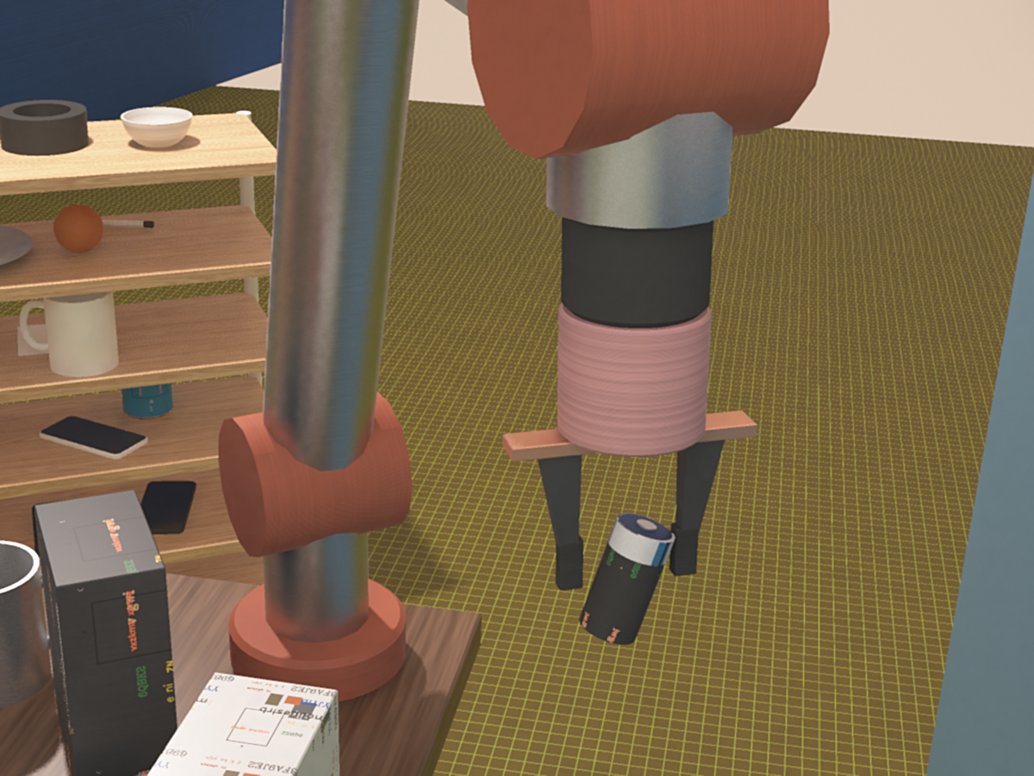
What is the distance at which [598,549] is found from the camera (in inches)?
99.73

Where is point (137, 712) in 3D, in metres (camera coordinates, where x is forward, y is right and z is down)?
(0.880, -0.223, 0.191)

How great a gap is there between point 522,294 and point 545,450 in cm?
305.5

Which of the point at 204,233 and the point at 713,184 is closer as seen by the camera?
the point at 713,184

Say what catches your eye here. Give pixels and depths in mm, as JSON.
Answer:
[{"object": "mug", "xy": [21, 625], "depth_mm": 966}, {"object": "battery", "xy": [626, 578], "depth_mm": 624}]

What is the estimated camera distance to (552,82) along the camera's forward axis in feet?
1.708

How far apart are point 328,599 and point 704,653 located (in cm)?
136.6

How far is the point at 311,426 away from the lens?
0.916 meters

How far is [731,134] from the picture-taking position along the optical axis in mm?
556

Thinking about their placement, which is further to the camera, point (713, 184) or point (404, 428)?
point (404, 428)

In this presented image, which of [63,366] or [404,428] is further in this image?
[404,428]

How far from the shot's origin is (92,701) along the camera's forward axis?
0.865 metres

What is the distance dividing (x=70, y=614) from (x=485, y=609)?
1.545 meters

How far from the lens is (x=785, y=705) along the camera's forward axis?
7.041 feet

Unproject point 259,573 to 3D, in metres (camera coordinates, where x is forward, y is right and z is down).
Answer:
(2.395, -0.412, 0.297)

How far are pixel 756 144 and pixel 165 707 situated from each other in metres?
4.371

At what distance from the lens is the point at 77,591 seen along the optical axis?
834mm

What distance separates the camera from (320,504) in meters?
0.939
